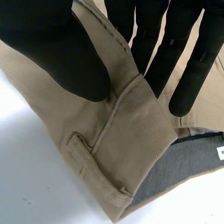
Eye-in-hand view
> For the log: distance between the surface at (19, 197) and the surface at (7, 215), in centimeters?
1.3 centimeters.
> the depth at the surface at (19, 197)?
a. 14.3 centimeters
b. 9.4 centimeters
a.
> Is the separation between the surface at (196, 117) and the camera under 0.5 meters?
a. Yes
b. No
a.
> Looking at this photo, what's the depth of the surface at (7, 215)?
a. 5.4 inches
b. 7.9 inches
a.
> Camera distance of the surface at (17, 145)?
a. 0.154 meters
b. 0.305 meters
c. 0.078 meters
a.
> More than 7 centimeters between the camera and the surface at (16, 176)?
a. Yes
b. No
a.
